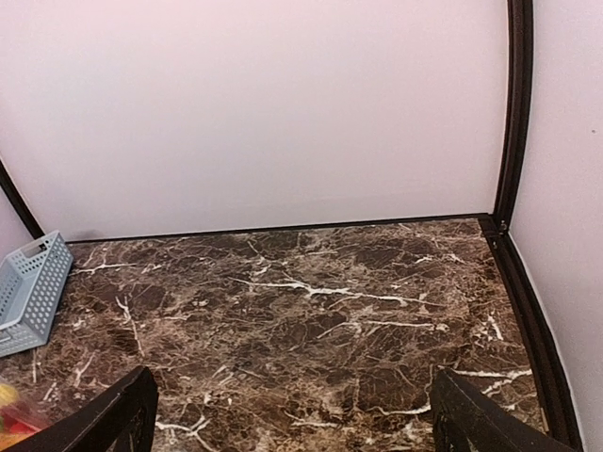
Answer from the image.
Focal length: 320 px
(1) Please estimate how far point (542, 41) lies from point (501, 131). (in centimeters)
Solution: Roughly 16.9 centimeters.
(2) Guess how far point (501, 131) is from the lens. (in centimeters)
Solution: Roughly 43.8 centimeters.
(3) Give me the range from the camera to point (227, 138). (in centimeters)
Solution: Roughly 53.3 centimeters.
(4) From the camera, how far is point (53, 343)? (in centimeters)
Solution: Roughly 45.9 centimeters.
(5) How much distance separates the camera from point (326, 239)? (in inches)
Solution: Roughly 21.4 inches.
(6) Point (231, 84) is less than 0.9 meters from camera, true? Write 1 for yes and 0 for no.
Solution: 1
